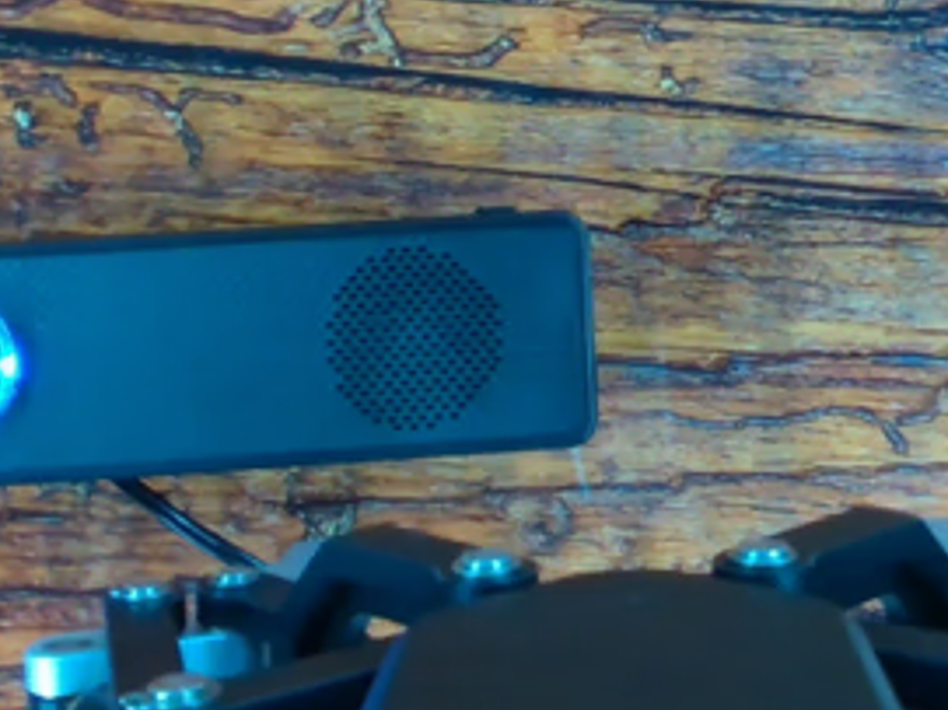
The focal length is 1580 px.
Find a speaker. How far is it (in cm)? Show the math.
Position in the image: (89, 358)
Endpoints: (37, 245), (52, 475)
Size in the image = √((52 - 37)² + (475 - 245)²) = 230 px
Physical size ≈ 5.7 cm
Distance = focal length × physical size / size in the image = 1580 × 5.7 / 230 = 39.2 cm
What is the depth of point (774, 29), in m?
0.448
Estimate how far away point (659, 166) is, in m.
0.448
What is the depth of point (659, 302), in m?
0.448
